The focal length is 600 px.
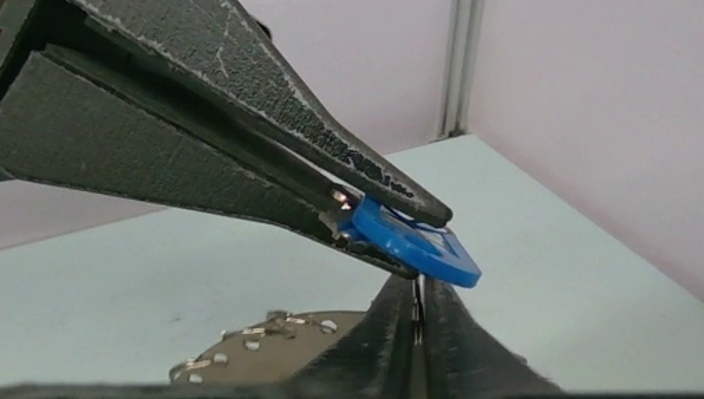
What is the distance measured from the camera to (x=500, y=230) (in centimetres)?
67.1

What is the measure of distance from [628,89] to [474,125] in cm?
28.5

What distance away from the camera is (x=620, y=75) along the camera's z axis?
2.044ft

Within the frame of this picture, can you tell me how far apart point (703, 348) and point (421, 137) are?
1.689 ft

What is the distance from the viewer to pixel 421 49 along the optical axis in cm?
83.5

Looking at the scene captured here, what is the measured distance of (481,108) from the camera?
854mm

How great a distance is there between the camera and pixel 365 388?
75 mm

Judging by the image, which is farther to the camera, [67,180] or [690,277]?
[690,277]

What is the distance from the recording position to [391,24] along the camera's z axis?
79.4 centimetres

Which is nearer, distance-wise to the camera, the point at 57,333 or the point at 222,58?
the point at 222,58

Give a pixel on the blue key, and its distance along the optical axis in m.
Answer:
(420, 297), 0.122 m

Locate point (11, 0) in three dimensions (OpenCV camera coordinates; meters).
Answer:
(-0.057, -0.034, 0.109)

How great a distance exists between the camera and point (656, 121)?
0.594 meters

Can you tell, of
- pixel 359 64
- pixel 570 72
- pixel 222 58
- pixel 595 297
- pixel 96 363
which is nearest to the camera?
pixel 222 58

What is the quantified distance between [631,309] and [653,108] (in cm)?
21.1

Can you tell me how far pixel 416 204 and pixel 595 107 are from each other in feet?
2.039

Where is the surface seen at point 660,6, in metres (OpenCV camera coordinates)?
(0.304, -0.191, 0.560)

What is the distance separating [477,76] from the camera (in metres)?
0.846
